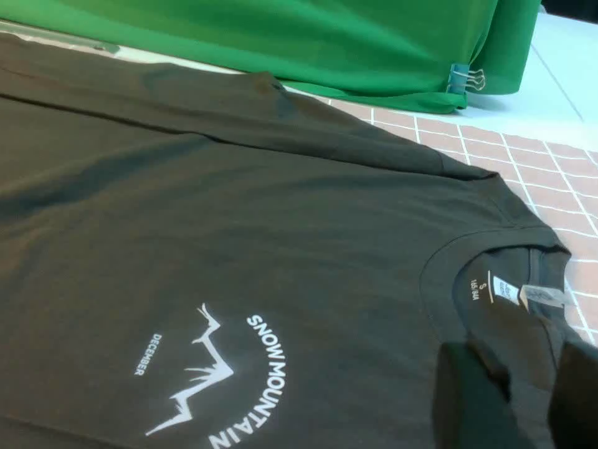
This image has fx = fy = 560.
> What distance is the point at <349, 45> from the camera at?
0.699 meters.
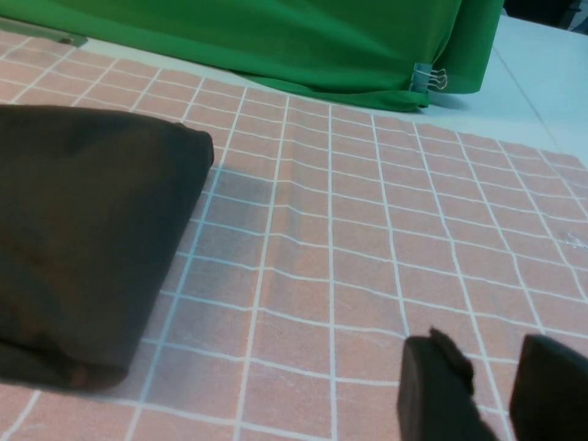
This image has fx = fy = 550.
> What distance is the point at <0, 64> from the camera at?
0.524 meters.
